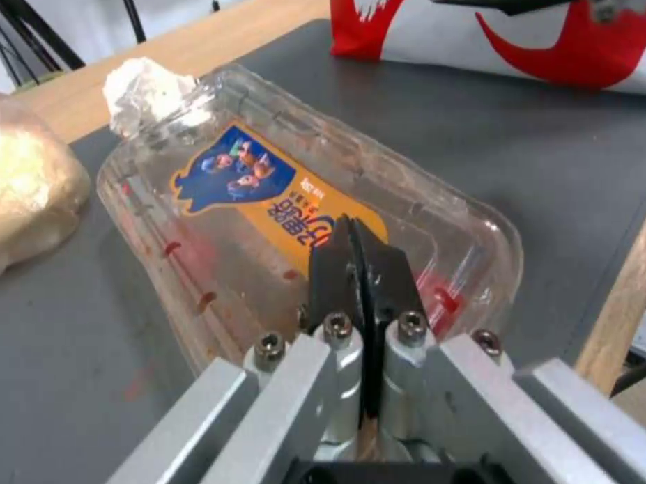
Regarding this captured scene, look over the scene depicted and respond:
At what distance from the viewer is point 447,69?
283 mm

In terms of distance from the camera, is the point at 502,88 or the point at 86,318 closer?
the point at 86,318

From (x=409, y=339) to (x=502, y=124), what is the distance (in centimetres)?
17.3

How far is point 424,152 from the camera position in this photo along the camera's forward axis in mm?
214

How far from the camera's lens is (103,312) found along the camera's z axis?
0.172 metres

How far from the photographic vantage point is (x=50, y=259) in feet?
0.672

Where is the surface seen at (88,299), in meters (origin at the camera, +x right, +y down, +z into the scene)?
(-0.126, 0.023, 0.179)

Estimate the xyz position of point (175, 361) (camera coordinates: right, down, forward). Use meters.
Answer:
(-0.065, 0.040, 0.149)

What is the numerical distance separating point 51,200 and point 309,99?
0.639ft

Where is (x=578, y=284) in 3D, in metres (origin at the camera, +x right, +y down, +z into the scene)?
(0.104, 0.013, 0.136)

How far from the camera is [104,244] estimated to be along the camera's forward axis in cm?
20.8

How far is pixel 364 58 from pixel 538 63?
154 mm

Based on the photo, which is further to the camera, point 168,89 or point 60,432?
point 168,89

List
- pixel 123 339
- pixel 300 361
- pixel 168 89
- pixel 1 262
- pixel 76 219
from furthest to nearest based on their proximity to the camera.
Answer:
pixel 168 89, pixel 76 219, pixel 1 262, pixel 123 339, pixel 300 361

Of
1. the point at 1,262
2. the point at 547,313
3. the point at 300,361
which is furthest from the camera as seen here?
the point at 1,262

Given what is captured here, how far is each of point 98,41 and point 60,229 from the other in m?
2.747

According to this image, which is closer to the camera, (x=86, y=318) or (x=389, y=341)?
(x=389, y=341)

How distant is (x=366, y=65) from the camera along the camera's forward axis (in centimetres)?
32.2

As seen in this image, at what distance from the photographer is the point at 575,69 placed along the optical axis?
8.58 inches

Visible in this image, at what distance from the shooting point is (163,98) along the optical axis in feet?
0.839

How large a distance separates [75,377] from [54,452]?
27 mm

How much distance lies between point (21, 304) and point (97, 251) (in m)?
0.041

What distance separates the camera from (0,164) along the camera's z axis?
18.7 cm
